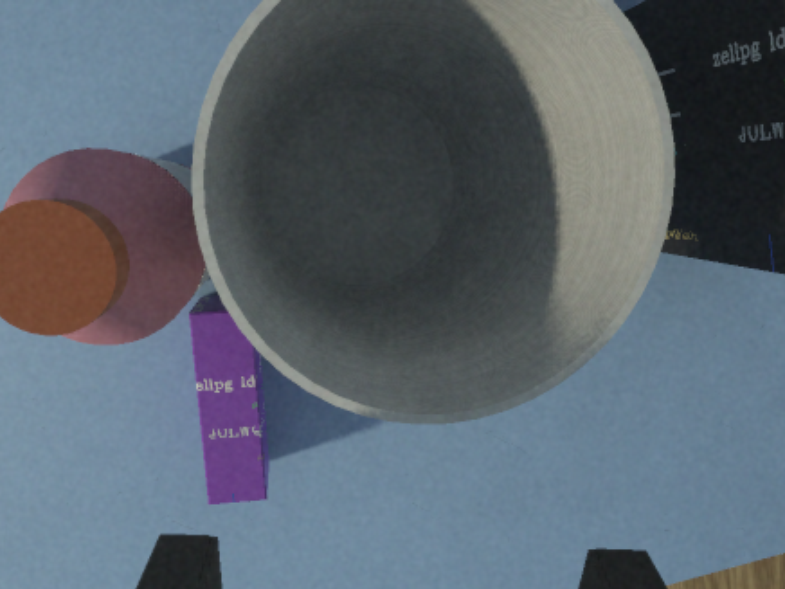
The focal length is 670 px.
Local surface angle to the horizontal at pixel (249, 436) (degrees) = 0
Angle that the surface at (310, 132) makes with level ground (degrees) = 0
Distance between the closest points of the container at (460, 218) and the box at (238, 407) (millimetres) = 18
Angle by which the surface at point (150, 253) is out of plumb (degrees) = 27
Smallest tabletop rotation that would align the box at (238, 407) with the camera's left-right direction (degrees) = 88
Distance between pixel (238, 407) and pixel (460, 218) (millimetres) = 121
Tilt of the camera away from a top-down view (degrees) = 13
